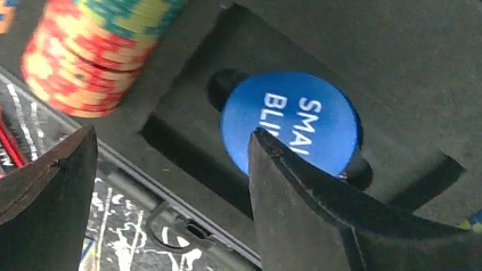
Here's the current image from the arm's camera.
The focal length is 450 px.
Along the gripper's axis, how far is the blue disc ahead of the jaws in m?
0.014 m.
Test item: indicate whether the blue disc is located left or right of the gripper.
Right.
